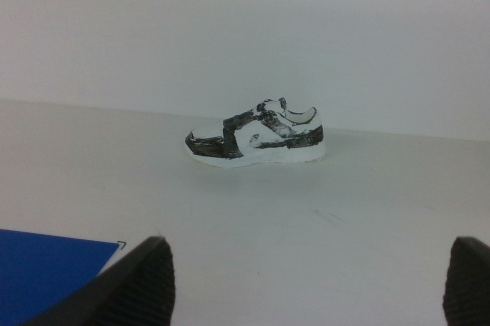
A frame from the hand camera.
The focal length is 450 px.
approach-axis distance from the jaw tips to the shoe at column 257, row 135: 15.6 inches
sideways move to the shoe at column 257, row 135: left by 1.7 inches
